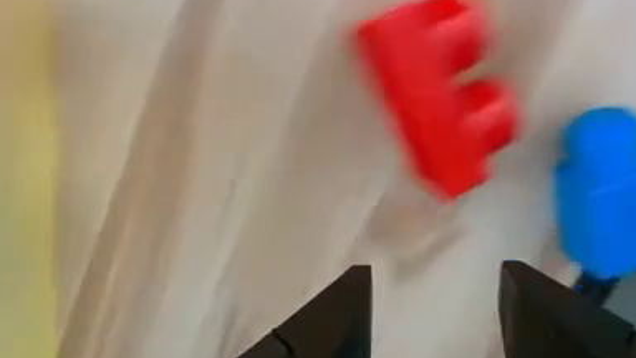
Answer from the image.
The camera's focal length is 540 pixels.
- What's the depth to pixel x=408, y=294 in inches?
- 8.8 inches.
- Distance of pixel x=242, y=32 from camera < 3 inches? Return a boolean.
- False
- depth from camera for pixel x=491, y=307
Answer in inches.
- 9.0 inches.
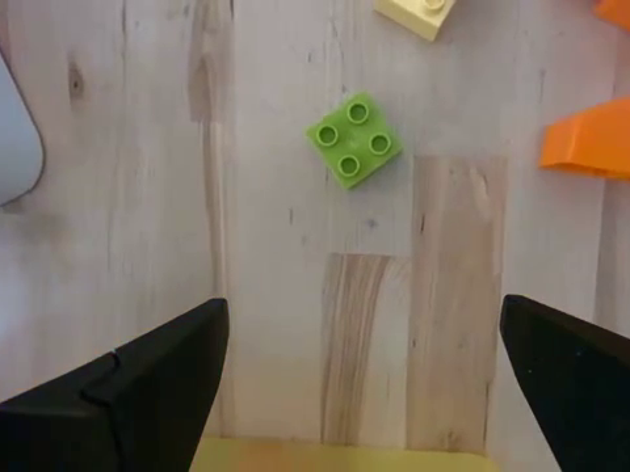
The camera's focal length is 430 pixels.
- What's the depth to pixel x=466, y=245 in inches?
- 8.0 inches.
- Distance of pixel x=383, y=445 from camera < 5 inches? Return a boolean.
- False
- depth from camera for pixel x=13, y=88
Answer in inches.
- 8.6 inches.
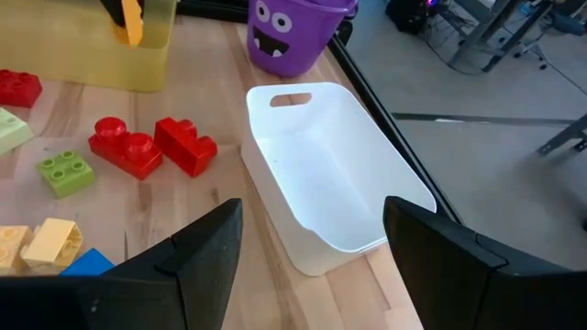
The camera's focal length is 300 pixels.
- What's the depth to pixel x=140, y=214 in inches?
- 11.0 inches.
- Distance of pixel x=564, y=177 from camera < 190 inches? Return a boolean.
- True
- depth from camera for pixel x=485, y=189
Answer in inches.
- 77.1 inches.
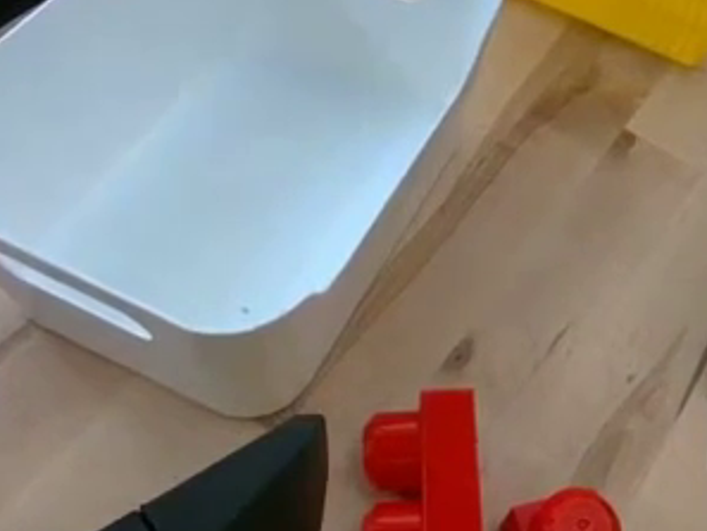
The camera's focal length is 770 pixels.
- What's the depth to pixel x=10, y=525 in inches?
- 10.6 inches.
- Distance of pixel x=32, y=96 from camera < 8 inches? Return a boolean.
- False
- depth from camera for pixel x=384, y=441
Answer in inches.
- 10.1 inches.
